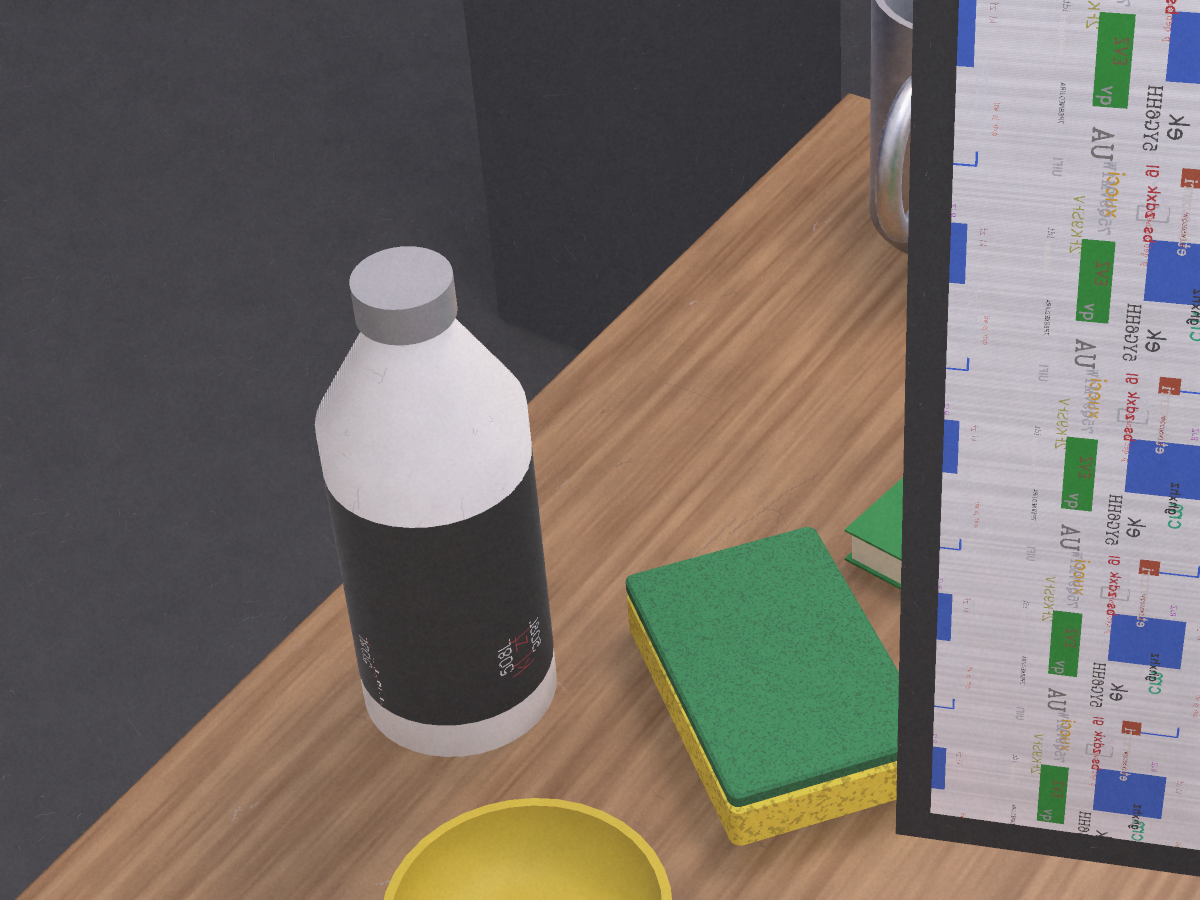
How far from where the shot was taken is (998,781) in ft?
2.087

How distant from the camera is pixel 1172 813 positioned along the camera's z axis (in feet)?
2.063

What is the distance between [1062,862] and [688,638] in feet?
0.451

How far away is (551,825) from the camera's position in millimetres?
767

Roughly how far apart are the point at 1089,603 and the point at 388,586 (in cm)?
25.2

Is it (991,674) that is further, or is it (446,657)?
(446,657)

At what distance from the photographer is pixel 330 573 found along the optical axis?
6.785 ft

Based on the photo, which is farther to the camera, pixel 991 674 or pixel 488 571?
pixel 488 571

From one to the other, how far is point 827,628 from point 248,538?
1.348 meters

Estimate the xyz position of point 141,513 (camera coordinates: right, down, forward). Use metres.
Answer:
(-0.390, 0.054, 2.138)

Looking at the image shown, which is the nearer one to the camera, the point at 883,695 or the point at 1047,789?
the point at 1047,789

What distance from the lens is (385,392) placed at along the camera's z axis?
0.730m

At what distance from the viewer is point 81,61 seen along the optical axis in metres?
2.688

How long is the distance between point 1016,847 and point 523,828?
0.176 m

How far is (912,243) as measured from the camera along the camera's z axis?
0.532 m

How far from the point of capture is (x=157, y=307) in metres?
2.354

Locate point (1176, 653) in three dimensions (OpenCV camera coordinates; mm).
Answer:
(136, 48, 592)

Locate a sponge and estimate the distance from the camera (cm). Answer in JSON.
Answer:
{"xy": [771, 682], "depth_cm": 79.4}
